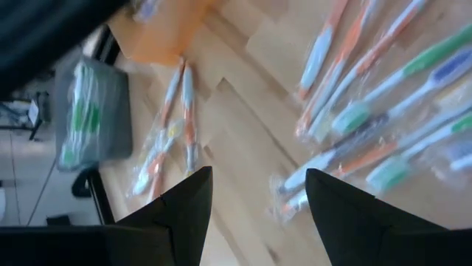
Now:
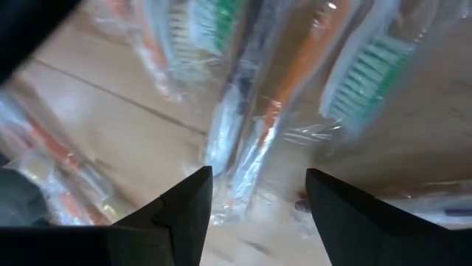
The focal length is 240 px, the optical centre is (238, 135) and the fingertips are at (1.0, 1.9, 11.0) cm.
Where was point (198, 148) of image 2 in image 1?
[288, 172]
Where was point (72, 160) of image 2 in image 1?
[191, 138]
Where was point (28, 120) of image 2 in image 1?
[190, 104]
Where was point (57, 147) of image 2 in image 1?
[190, 126]
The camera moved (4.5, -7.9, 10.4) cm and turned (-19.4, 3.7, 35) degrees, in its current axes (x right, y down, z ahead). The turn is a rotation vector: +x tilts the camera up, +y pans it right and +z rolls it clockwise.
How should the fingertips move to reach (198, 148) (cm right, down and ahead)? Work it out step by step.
Same point in image 1: (288, 172)
Lens distortion: small
Corrected for the turn = (288, 172) rotated by (19.4, -3.7, -35) degrees = (262, 63)
Shift in y = 63 - 148 = -85 px
Pixels from centre = 63 - 135 = -72 px
Depth = (focal length · move down - pixels from centre · move ahead) / shift = (240 · (-7.9) - (-72) · 10.4) / (-85) = (-1896 - (-748.8)) / (-85) = -1147.2 / (-85) = 13.5 cm
Right of the camera = (x - centre x) · depth / focal length = (198 - 238) · 13.5 / 240 = -2.2 cm
Down from the camera = (y - centre y) · depth / focal length = (148 - 135) · 13.5 / 240 = 0.7 cm
Offset = (right, down, depth) - fingertips = (-2.2, 0.7, 13.5) - (1.0, 1.9, 11.0) = (-3.2, -1.2, 2.5) cm
Between the fingers? no
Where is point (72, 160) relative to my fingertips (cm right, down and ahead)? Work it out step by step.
Same point in image 1: (191, 138)
Lens distortion: small
Corrected for the turn = (191, 138) rotated by (19.4, -3.7, -35) degrees = (160, 92)
Shift in x = 160 - 72 = 88 px
Pixels from centre = 160 - 238 = -78 px
Depth = (focal length · move right - pixels from centre · move ahead) / shift = (240 · 4.5 - (-78) · 10.4) / 88 = (1080 - (-811.2)) / 88 = 1891.2 / 88 = 21.5 cm
Right of the camera = (x - centre x) · depth / focal length = (72 - 238) · 21.5 / 240 = -14.9 cm
Down from the camera = (y - centre y) · depth / focal length = (160 - 135) · 21.5 / 240 = 2.2 cm
Offset = (right, down, depth) - fingertips = (-14.9, 2.2, 21.5) - (1.0, 1.9, 11.0) = (-15.9, 0.3, 10.5) cm
Between the fingers? no
